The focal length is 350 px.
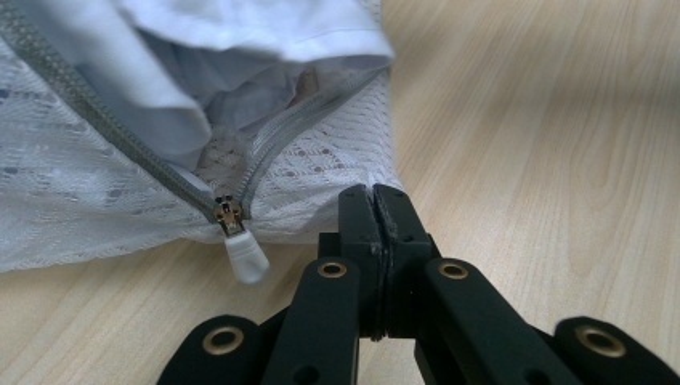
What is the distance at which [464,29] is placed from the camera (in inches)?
8.29

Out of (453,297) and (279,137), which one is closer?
(453,297)

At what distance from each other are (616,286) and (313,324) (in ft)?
0.503

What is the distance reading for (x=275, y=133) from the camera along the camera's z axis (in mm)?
91

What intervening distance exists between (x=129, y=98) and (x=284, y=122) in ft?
0.117

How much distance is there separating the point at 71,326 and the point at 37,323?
1.1 cm

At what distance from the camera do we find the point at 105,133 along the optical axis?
7.1 cm

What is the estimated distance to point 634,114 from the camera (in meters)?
0.197

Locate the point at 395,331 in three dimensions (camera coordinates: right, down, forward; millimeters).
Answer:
(12, 31, 77)

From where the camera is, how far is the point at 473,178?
163 millimetres

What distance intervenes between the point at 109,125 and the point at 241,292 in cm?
7.6

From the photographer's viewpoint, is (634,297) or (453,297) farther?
(634,297)

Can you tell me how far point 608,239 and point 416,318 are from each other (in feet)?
0.439

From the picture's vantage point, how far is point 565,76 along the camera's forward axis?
20.4 cm

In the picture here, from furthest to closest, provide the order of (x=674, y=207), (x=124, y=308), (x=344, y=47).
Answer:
(x=674, y=207) > (x=124, y=308) > (x=344, y=47)

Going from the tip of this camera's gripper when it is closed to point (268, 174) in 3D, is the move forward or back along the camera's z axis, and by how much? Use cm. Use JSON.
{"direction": "back", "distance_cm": 2.3}

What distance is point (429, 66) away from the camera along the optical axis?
0.631ft

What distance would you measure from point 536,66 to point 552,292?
0.442 ft

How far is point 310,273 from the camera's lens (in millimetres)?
69

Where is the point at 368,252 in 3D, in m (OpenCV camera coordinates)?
(0.006, 0.013, 0.075)

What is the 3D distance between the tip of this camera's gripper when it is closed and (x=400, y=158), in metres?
0.058

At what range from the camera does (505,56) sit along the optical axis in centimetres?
20.5

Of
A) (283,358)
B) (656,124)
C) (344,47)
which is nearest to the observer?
(283,358)

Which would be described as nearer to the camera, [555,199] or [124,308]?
[124,308]

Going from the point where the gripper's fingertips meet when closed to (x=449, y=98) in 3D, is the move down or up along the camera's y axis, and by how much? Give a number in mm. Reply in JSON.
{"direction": "up", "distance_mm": 57}

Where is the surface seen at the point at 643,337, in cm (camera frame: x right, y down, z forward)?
(12.2, 5.8, 13.9)

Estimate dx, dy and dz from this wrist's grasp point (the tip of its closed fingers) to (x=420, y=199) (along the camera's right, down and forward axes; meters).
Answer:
(0.026, -0.004, 0.041)
